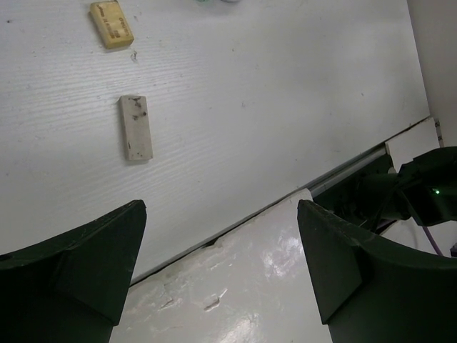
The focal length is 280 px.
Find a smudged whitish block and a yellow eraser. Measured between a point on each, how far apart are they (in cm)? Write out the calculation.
Smudged whitish block: at (135, 127), depth ≈ 23.2 cm
Yellow eraser: at (112, 23), depth ≈ 22.4 cm
Gap in the image plane ≈ 8.5 cm
Depth gap = 23.2 − 22.4 = 0.8 cm
Distance = √(gap in the image plane² + depth gap²) = √(8.5² + 0.8²) = 8.5 cm
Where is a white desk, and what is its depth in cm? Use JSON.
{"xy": [285, 86], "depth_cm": 34.4}
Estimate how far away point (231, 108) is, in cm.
29.9
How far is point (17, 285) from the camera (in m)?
0.06
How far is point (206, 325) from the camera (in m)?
0.27
